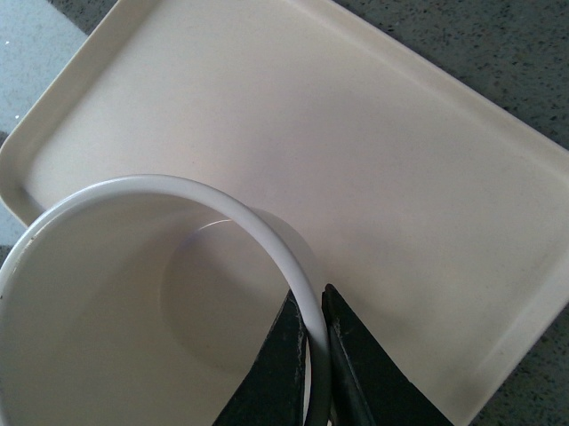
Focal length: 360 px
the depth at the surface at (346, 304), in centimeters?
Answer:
9.0
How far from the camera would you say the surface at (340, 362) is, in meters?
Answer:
0.071
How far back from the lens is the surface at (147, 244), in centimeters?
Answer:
14.9
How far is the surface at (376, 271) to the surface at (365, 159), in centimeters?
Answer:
6.2
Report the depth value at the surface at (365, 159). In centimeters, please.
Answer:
19.7
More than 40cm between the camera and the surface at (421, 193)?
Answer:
No
